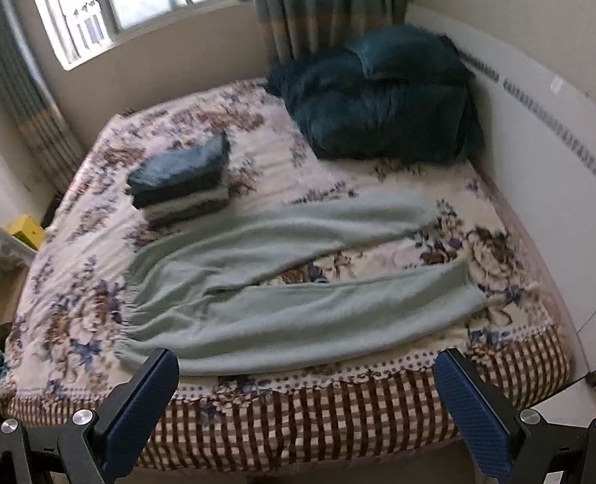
Between the surface at <225, 47> and the surface at <247, 304>, how far is it?
Answer: The straight-line distance between the surface at <247, 304> and the surface at <225, 47> is 1561 mm.
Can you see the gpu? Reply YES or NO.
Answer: NO
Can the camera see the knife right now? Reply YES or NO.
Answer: NO
I want to know how far the dark teal quilt at <383, 94> is from the camera.
Answer: From the viewpoint of this photo, the dark teal quilt at <383, 94> is 869 mm away.
Find the depth of the floral bed at <76, 322>.
Answer: The scene depth at the floral bed at <76, 322> is 708 mm.
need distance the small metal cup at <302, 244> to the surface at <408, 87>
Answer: I don't see a small metal cup.
